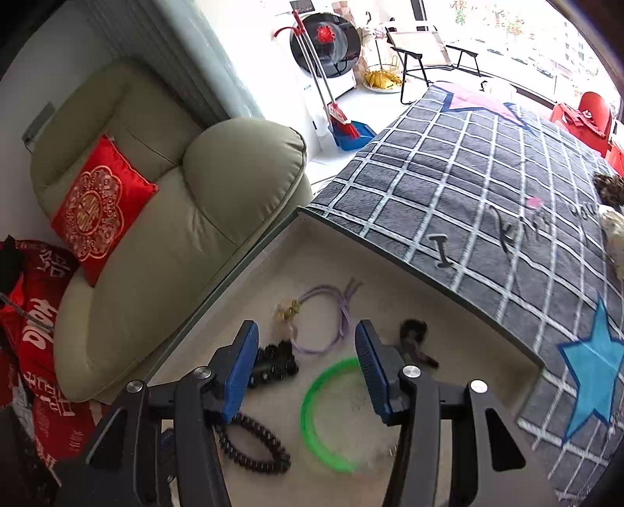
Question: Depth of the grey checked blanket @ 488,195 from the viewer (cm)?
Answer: 16.9 cm.

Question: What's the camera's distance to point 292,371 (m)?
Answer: 0.151 m.

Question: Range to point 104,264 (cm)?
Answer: 55.2 cm.

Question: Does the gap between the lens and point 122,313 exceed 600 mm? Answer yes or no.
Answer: No.

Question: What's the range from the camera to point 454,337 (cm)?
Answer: 12.3 cm.

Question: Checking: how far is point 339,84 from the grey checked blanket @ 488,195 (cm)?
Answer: 169.7 cm.

